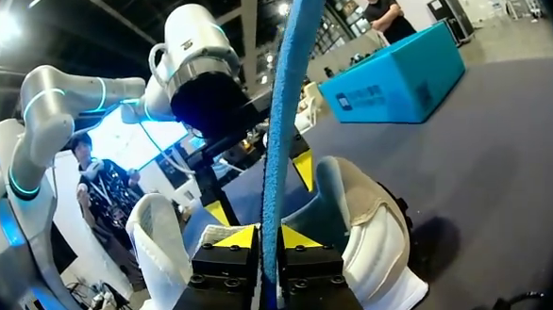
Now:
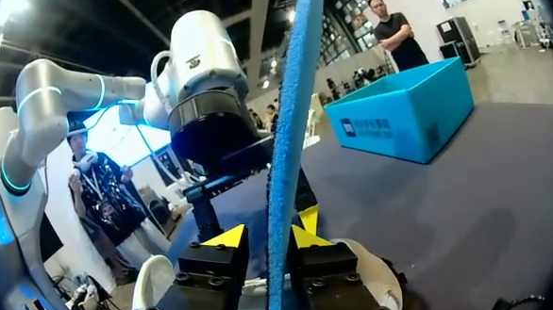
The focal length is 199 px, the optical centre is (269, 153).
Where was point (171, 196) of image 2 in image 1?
[180, 198]
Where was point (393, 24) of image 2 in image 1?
[382, 5]
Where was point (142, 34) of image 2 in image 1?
[135, 43]
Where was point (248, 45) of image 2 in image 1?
[242, 42]
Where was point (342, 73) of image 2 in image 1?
[338, 60]
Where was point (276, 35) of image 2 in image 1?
[268, 30]
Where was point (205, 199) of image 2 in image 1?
[206, 163]
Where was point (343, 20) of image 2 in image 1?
[334, 8]
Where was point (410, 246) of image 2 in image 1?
[414, 193]
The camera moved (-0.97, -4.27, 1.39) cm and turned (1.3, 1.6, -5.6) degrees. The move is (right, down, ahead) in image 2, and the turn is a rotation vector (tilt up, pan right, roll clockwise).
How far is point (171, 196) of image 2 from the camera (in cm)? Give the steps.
In image 1: (180, 198)
Lens distortion: too large to triangulate
Depth by eye ≈ 416.8 cm
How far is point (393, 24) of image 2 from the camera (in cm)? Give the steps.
In image 1: (382, 5)
Lens distortion: too large to triangulate
Depth by eye ≈ 142.9 cm
